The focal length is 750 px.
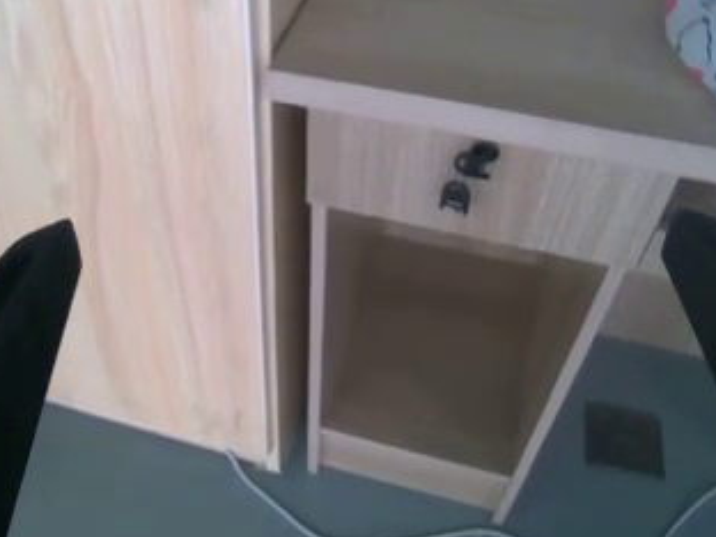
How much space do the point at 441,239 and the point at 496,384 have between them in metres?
0.25

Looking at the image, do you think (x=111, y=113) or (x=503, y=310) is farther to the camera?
(x=503, y=310)

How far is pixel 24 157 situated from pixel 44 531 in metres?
0.55

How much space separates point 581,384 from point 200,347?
63.3 cm

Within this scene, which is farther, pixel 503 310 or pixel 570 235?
pixel 503 310

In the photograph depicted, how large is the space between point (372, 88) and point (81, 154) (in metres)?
0.28

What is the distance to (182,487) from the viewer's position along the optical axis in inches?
40.58

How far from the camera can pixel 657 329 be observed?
1222 millimetres

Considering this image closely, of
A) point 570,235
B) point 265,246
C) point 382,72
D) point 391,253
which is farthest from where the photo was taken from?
point 391,253

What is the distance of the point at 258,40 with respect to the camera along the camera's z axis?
0.57 metres

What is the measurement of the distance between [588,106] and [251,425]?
57.5 cm

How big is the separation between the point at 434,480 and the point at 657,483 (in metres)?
0.33

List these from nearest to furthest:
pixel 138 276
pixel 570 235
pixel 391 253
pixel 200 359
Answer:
pixel 570 235, pixel 138 276, pixel 200 359, pixel 391 253

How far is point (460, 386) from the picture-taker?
104.4cm

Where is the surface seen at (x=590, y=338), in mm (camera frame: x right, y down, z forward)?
(221, 68, 746)

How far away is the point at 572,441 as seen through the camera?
44.57 inches

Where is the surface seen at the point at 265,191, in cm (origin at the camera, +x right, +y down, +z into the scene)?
(-8.4, -6.7, 66.4)

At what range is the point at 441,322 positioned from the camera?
110.3 cm

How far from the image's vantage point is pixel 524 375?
3.360 ft

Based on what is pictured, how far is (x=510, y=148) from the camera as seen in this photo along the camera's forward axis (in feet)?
1.93

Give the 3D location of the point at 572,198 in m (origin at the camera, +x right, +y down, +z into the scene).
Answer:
(0.167, -0.055, 0.615)

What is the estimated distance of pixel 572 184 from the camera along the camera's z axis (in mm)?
605

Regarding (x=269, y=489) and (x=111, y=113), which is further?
(x=269, y=489)
